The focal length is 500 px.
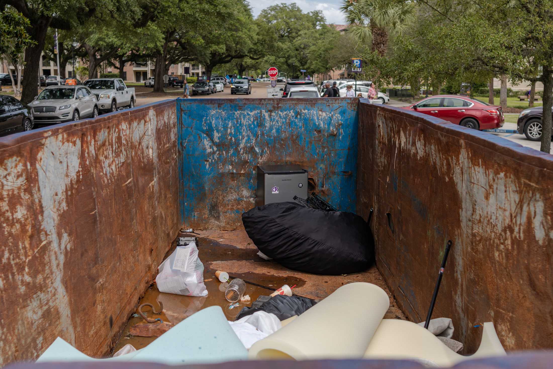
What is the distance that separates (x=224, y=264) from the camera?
20.3 ft

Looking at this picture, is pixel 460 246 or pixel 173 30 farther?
pixel 173 30

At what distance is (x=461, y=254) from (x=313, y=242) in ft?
8.48

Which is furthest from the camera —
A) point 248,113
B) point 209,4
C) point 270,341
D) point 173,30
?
point 173,30

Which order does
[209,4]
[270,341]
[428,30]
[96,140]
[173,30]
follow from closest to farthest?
[270,341]
[96,140]
[428,30]
[209,4]
[173,30]

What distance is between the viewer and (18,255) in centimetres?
260

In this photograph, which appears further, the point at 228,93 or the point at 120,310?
the point at 228,93

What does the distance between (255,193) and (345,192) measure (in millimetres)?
1384

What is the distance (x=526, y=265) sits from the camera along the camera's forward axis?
2330 millimetres

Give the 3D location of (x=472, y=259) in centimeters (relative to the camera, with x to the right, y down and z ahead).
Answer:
(120, 46, 305)

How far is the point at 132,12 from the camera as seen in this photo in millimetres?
23172

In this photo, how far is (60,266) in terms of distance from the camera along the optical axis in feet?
10.1

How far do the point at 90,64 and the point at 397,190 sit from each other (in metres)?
47.2

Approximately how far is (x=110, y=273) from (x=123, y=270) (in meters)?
0.35

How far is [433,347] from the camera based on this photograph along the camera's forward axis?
2.71 m

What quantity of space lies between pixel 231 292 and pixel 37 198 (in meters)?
2.78

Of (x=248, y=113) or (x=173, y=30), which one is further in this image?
(x=173, y=30)

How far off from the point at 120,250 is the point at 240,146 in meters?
3.47

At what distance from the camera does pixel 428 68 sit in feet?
38.4

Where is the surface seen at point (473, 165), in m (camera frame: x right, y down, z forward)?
(1.22, -0.12, 3.08)

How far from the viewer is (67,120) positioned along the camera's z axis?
2016 centimetres

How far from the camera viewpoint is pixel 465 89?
21875mm

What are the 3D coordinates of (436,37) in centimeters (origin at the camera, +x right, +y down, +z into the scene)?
(359, -331, 1117)
